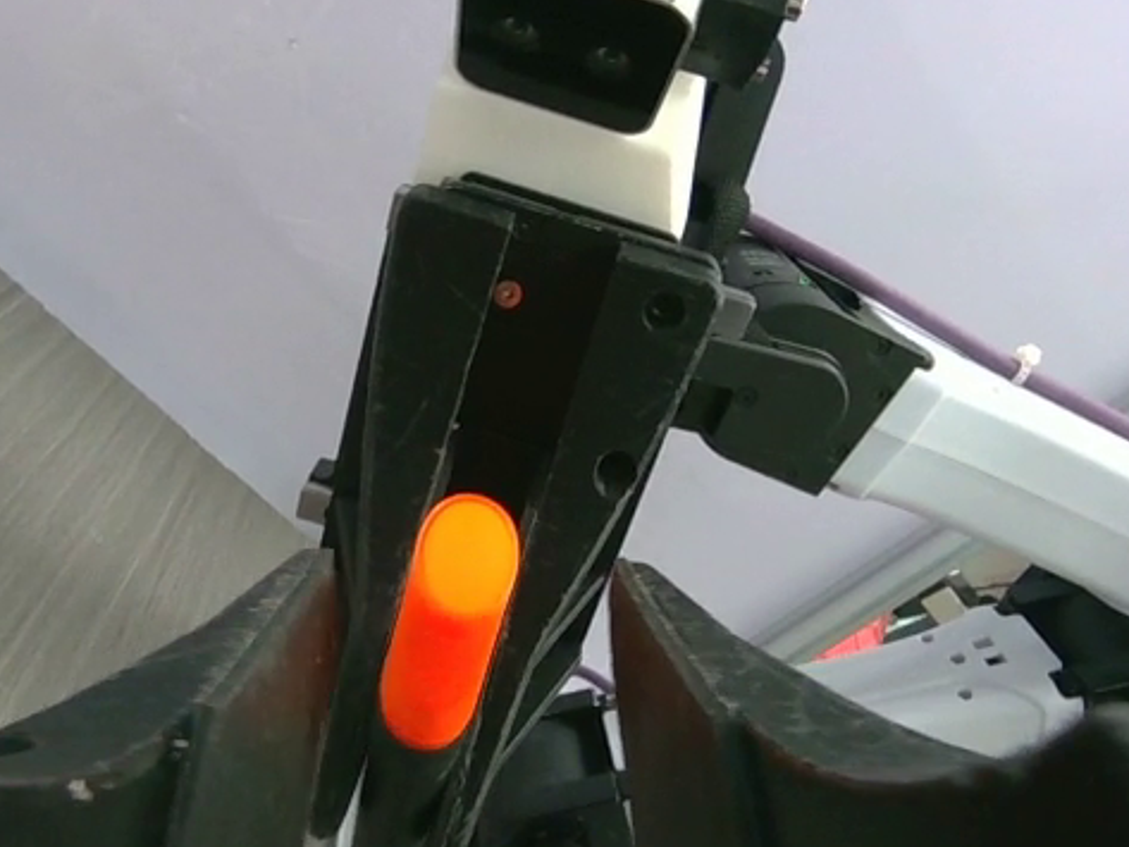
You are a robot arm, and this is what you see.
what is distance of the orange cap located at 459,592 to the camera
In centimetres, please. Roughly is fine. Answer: 13cm from the camera.
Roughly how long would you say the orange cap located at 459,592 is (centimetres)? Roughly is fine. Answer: It's about 4cm long.
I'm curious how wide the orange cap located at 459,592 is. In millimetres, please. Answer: That'd be about 15mm.
